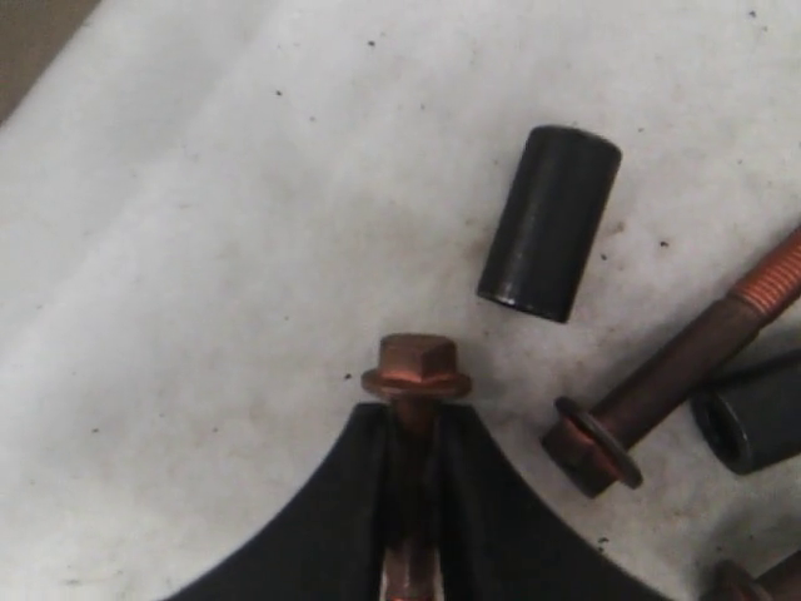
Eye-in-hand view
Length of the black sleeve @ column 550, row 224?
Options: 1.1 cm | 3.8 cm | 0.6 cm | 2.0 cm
3.8 cm
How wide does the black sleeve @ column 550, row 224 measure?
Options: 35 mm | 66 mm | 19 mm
19 mm
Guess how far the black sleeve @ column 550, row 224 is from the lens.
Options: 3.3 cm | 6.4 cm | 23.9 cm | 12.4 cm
12.4 cm
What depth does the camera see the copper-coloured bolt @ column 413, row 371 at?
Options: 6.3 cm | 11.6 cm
11.6 cm
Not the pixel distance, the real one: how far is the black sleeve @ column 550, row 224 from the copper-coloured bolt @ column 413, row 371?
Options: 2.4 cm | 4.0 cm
4.0 cm
